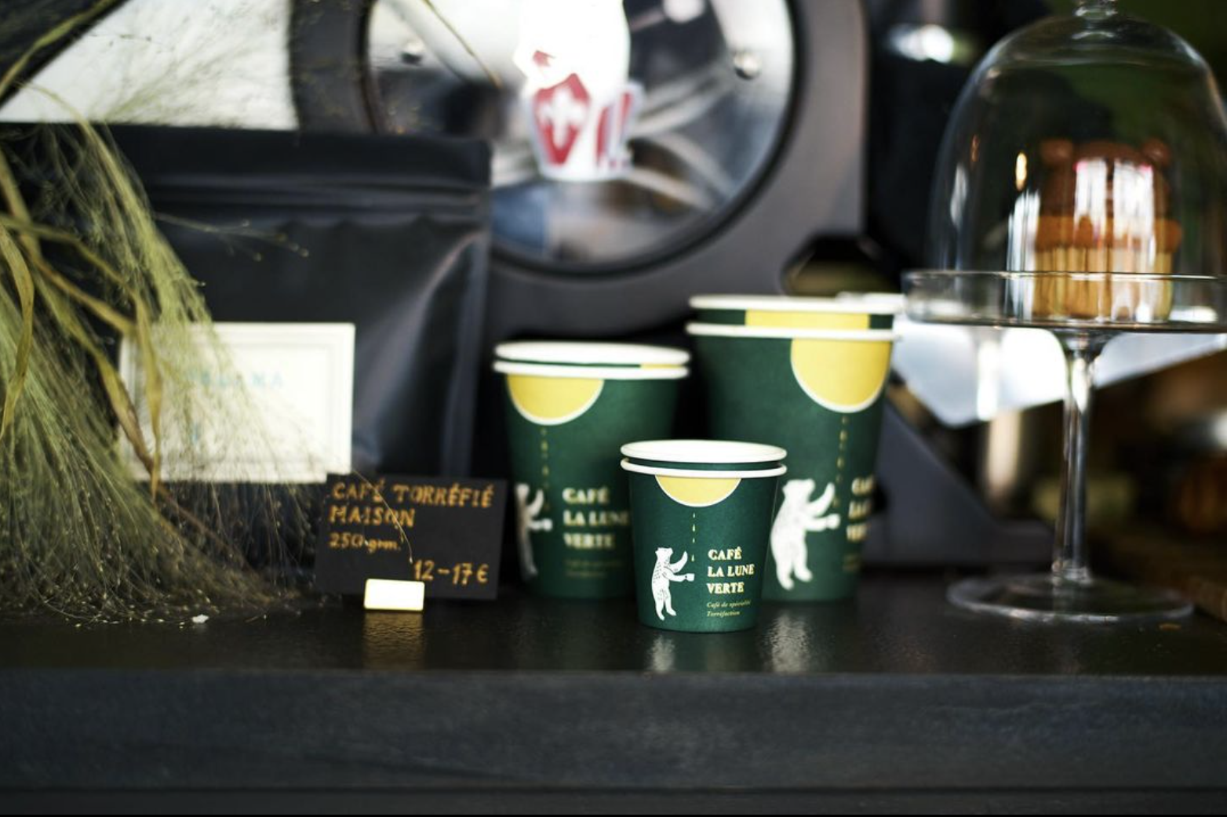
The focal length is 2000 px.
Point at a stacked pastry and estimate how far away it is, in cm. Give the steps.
Position in the image: (1103, 232)
Endpoints: (1101, 318), (1105, 141)
Apparent span = sqrt((1105 - 1101)^2 + (318 - 141)^2) = 177 px
Actual span: about 7.3 cm
Distance from the camera = focal length * actual span / apparent span = 2000 * 7.3 / 177 = 82.5 cm
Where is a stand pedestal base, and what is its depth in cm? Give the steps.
Position in the image: (1066, 600)
Endpoints: (946, 593), (1192, 608)
Apparent span = sqrt((1192 - 946)^2 + (608 - 593)^2) = 246 px
Actual span: about 10.5 cm
Distance from the camera = focal length * actual span / apparent span = 2000 * 10.5 / 246 = 85.4 cm
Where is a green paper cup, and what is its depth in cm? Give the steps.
Position in the image: (815, 436)
Endpoints: (780, 328), (837, 597)
Apparent span = sqrt((837 - 780)^2 + (597 - 328)^2) = 275 px
Actual span: about 11.7 cm
Distance from the camera = focal length * actual span / apparent span = 2000 * 11.7 / 275 = 85.1 cm
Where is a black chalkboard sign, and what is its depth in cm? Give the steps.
Position in the image: (411, 535)
Endpoints: (320, 532), (502, 535)
Apparent span = sqrt((502 - 320)^2 + (535 - 532)^2) = 182 px
Actual span: about 7.5 cm
Distance from the camera = focal length * actual span / apparent span = 2000 * 7.5 / 182 = 82.4 cm
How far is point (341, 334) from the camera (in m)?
0.861
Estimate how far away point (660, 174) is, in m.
0.926
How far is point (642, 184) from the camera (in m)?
0.925
